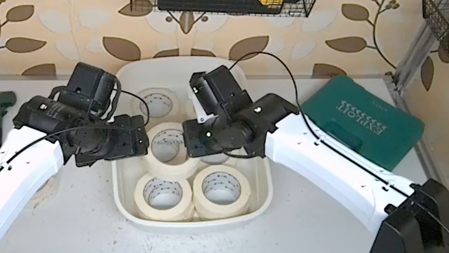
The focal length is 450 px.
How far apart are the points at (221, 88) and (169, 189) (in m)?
0.37
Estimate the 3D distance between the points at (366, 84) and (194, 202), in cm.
61.2
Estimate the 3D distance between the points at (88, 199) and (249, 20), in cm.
58.6
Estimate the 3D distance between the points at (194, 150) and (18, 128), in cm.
33.6
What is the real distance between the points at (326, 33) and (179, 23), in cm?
37.4
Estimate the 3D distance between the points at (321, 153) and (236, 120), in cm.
12.6
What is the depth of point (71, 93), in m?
0.62
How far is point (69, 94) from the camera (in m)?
0.62
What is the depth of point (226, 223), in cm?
87.5
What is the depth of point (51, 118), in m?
0.56
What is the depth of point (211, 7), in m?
0.89
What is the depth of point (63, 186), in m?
1.02
